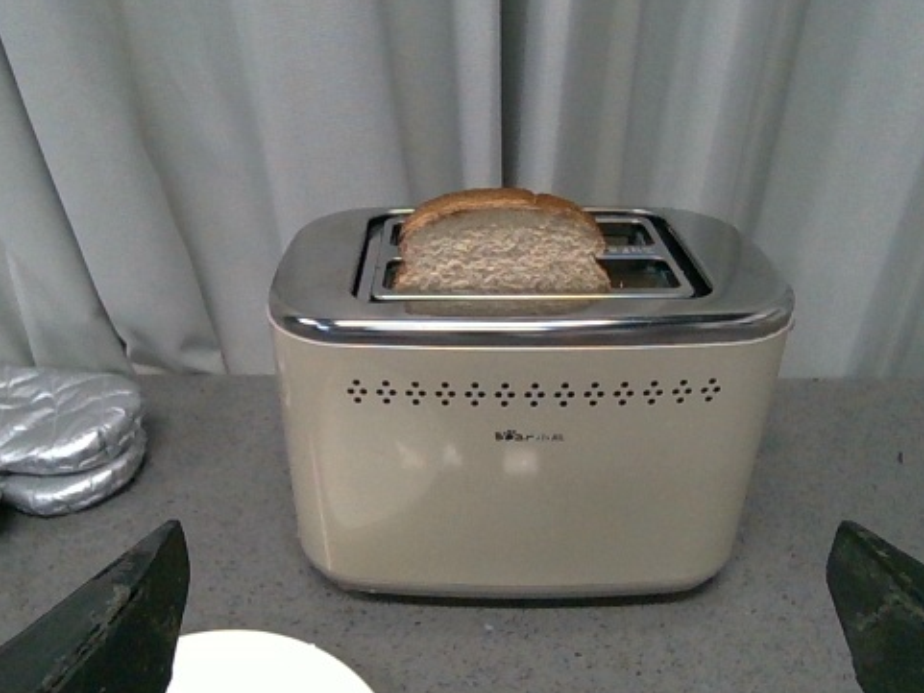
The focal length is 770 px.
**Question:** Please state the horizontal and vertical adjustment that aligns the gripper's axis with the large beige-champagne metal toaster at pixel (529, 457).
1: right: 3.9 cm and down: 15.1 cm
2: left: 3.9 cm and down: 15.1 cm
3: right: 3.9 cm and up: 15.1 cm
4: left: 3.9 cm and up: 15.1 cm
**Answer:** 1

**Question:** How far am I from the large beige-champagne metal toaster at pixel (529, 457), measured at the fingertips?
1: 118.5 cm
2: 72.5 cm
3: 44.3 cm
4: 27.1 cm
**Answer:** 4

